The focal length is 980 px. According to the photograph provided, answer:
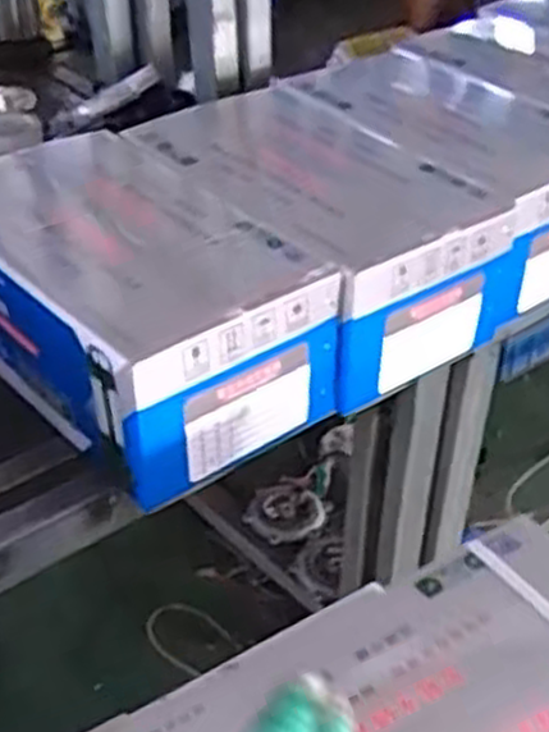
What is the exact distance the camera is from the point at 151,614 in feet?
5.725

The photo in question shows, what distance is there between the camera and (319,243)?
101.1 cm

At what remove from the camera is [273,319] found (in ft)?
2.811

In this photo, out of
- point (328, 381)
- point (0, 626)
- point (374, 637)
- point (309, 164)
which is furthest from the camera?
point (0, 626)

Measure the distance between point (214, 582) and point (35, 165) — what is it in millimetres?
949

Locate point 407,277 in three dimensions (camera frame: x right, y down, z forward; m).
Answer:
(0.126, -0.083, 0.929)

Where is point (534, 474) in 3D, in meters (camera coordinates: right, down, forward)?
(0.551, 0.228, 2.037)

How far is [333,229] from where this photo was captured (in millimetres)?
1001

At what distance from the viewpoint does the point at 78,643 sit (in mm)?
1765

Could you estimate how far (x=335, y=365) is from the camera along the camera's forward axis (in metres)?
0.941

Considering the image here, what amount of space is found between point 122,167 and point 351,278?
1.050 ft

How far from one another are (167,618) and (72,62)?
38.27 inches

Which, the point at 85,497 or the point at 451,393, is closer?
the point at 85,497

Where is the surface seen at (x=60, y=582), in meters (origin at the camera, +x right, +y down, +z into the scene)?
(-0.387, 0.393, 1.757)

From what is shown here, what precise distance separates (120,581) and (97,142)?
93.8cm

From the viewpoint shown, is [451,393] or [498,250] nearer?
[498,250]

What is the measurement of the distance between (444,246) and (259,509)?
859 mm

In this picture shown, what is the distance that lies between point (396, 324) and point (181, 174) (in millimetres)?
289

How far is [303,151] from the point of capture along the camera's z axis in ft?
4.337

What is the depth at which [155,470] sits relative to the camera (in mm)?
846

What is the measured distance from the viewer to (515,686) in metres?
0.596

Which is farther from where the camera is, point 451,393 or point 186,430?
point 451,393

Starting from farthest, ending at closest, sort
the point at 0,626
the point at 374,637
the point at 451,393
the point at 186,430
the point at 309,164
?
the point at 0,626 → the point at 309,164 → the point at 451,393 → the point at 186,430 → the point at 374,637
